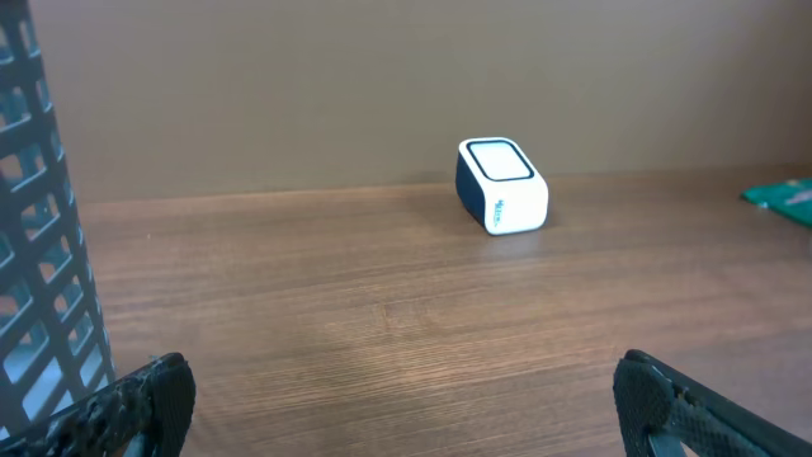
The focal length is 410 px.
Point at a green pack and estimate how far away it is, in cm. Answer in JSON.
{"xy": [784, 197], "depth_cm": 62.9}
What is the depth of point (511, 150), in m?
0.56
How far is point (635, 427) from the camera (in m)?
0.08
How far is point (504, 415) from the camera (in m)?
0.29
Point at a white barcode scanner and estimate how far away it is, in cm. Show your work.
Position in the image: (503, 194)
Edge pixels: (456, 185), (546, 185)
Apparent size = 546 − 456 = 90 px
True size ≈ 11.9 cm
Depth = focal length × true size ÷ apparent size = 410 × 11.9 ÷ 90 = 54.2 cm
